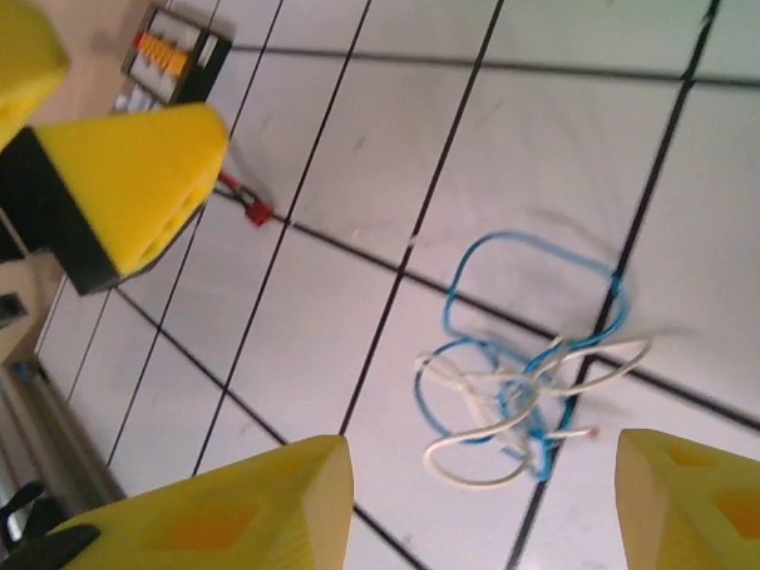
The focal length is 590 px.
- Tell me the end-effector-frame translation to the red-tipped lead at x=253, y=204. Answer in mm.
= left: 127, then down: 57, then forward: 247
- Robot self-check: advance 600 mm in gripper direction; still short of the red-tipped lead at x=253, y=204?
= No
